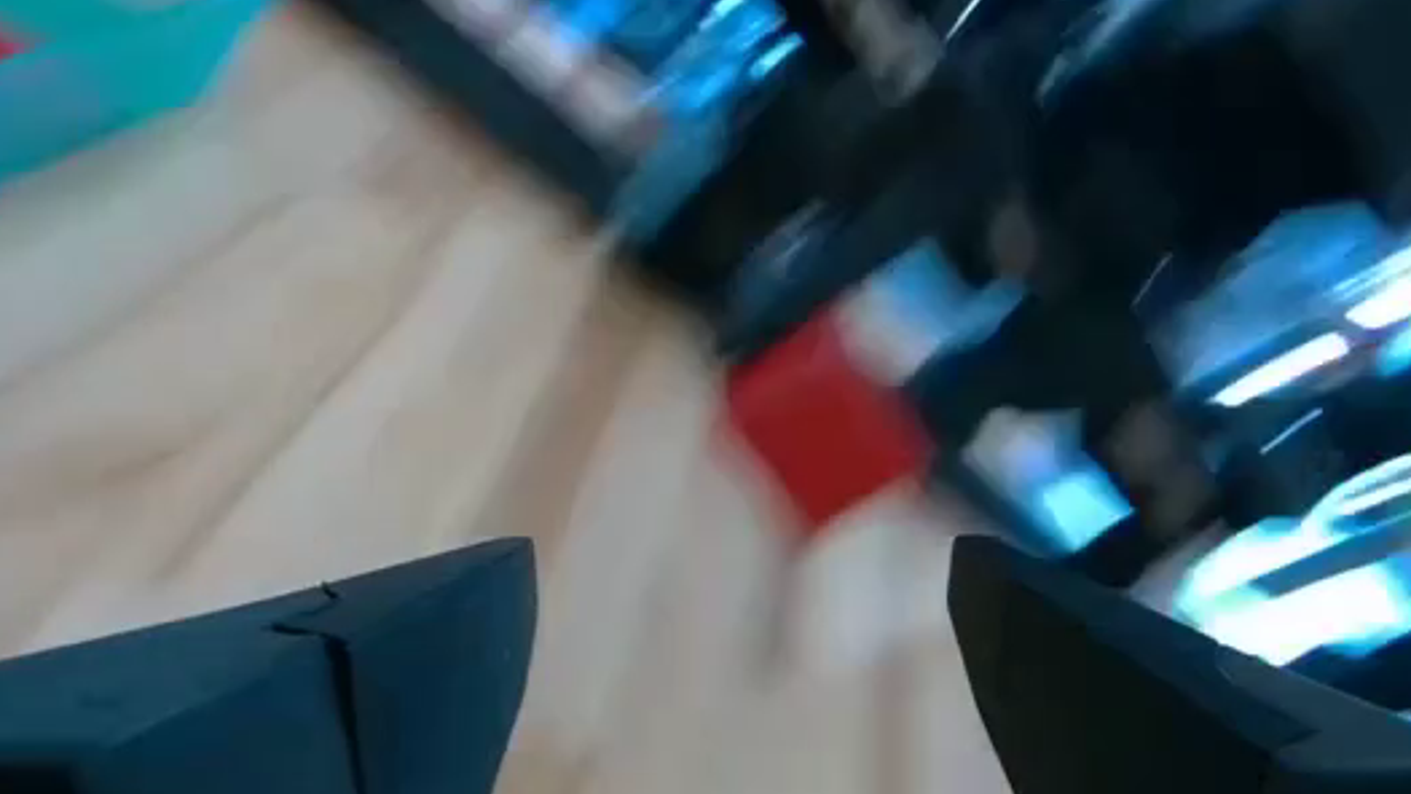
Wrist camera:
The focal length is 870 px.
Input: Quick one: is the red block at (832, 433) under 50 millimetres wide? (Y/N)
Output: Y
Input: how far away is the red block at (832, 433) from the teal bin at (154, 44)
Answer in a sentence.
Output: Taking depth into account, the teal bin at (154, 44) and the red block at (832, 433) are 300 millimetres apart.
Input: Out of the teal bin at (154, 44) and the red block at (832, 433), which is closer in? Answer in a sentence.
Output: Of the red block at (832, 433) and the teal bin at (154, 44), the one nearer the lens is the red block.
